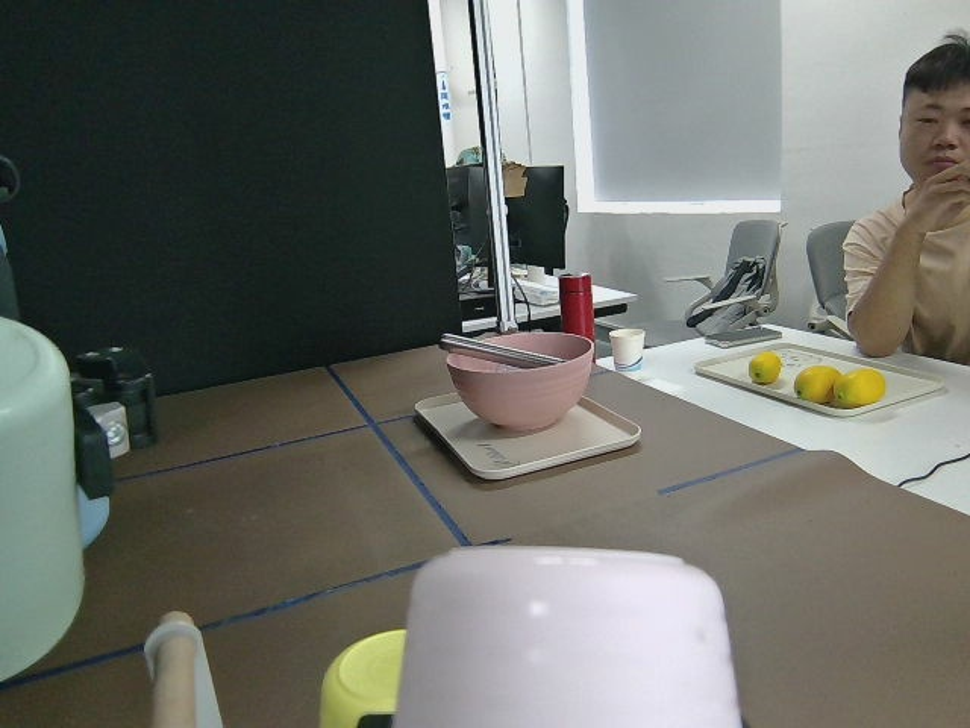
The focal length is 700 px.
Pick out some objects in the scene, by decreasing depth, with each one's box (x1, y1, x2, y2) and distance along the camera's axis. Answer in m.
- smartphone: [705, 326, 782, 349], 1.662 m
- white paper cup: [609, 328, 646, 372], 1.452 m
- red thermos bottle: [559, 273, 596, 341], 1.357 m
- yellow lemon: [749, 350, 782, 385], 1.299 m
- beige tray: [694, 344, 943, 417], 1.231 m
- yellow lemon: [794, 366, 841, 403], 1.177 m
- yellow lemon: [834, 369, 887, 408], 1.137 m
- metal chopsticks: [440, 334, 565, 369], 0.928 m
- beige tray: [415, 393, 641, 479], 0.900 m
- pink bowl: [447, 332, 594, 431], 0.867 m
- yellow cup: [320, 629, 406, 728], 0.250 m
- wooden handle: [152, 611, 197, 728], 0.242 m
- white plastic cup: [394, 546, 741, 728], 0.112 m

